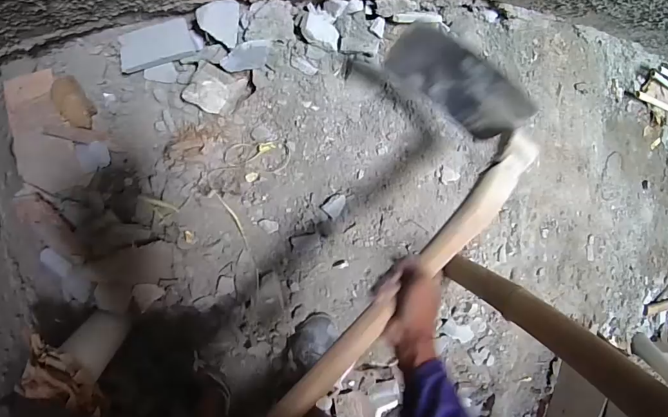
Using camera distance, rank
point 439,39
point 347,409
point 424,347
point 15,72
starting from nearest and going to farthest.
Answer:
1. point 424,347
2. point 439,39
3. point 15,72
4. point 347,409

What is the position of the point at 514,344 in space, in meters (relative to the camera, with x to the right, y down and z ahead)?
(0.504, 0.339, 0.950)

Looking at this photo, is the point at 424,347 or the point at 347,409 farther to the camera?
the point at 347,409

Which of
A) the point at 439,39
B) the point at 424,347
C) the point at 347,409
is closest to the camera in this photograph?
the point at 424,347

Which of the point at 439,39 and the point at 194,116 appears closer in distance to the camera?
the point at 439,39

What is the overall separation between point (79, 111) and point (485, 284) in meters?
0.80

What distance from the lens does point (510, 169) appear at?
1.817 ft

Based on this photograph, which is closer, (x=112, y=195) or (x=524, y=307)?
(x=524, y=307)

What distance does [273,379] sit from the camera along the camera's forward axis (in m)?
0.85

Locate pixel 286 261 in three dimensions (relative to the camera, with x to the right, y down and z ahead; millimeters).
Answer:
(-98, 109, 803)

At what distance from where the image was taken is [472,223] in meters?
0.51

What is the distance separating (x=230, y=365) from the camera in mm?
843

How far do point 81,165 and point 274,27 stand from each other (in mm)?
450

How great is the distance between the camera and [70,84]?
1.979 feet

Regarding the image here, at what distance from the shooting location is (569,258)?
0.97m

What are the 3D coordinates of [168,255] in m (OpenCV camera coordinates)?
(-0.302, 0.084, 0.679)

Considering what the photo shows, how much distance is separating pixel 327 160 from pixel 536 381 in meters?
0.91

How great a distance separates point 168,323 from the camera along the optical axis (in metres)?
0.77

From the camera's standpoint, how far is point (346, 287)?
2.792ft

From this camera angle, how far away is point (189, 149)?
0.69m

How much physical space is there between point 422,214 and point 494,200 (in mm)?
296

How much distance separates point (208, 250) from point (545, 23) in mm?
929

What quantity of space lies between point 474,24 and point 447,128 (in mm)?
250
